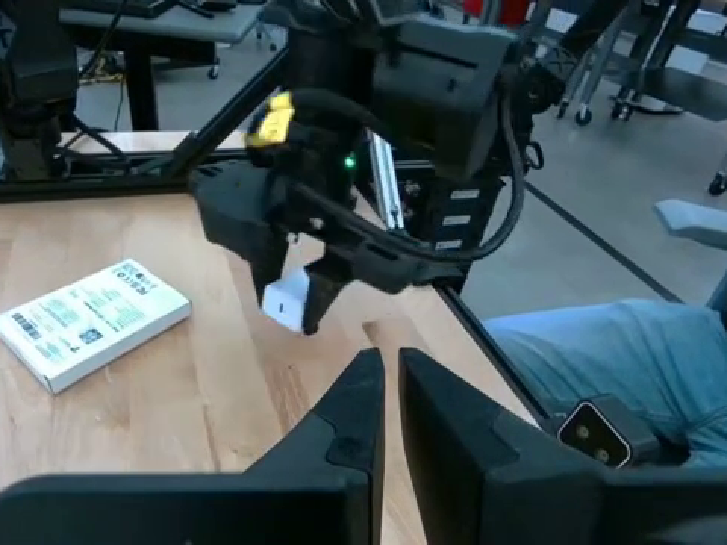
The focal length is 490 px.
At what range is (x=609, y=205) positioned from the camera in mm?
2676

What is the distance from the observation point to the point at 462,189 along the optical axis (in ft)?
2.253

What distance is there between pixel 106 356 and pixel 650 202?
3.062 meters

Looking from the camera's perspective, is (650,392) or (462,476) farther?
(650,392)

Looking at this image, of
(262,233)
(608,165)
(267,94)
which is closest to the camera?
(262,233)

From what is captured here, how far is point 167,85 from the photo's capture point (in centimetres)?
306.5

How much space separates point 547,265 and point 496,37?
202.0 cm

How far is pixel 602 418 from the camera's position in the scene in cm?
31.0

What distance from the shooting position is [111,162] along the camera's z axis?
0.525m

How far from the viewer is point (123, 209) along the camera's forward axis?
0.499 m

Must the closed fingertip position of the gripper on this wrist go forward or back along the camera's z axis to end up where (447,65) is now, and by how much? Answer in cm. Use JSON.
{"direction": "forward", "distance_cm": 13.4}

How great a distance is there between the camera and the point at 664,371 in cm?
75.4

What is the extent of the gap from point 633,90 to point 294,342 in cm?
405.2

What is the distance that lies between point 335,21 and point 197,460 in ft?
0.862

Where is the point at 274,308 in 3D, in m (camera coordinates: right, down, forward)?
(-0.066, 0.026, 0.360)

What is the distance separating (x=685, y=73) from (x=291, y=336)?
14.394ft

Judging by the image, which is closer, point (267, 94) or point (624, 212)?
point (267, 94)

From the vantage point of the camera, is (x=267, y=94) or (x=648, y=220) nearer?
(x=267, y=94)

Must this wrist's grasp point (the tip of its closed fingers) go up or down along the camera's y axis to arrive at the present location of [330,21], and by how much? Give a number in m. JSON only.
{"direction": "up", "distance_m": 0.150}

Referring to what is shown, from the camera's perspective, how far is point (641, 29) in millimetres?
3622

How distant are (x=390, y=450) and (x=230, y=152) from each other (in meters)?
0.422

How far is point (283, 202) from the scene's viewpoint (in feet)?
0.878

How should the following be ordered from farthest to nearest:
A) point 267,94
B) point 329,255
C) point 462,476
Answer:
point 267,94
point 329,255
point 462,476

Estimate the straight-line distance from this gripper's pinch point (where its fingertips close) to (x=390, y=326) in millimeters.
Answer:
311

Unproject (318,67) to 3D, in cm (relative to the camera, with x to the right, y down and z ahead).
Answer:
(-2.4, -11.0, 26.4)

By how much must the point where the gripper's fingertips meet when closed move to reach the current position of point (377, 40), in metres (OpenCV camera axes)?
(0.002, -0.138, 0.140)

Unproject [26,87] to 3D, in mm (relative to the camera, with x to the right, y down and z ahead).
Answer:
(-303, -167, 426)
